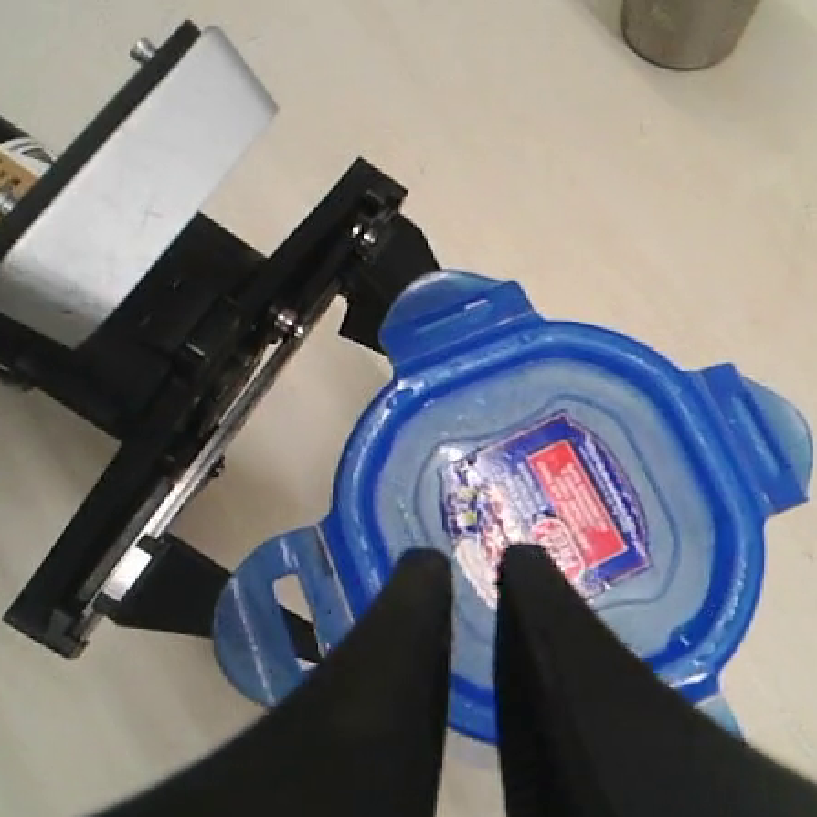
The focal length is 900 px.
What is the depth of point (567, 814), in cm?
6.9
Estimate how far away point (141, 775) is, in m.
0.321
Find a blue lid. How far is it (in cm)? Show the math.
Location: (518, 428)
Endpoints: (336, 475), (750, 613)
Span in the image = √((750 − 336)² + (613 − 475)²) = 436 px
Actual span ≈ 8.7 cm
Distance from the camera = focal length × actual span ÷ span in the image = 900 × 8.7 ÷ 436 = 18.0 cm
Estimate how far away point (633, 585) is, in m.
0.179
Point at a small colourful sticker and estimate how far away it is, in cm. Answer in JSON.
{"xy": [551, 488], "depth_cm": 18.6}
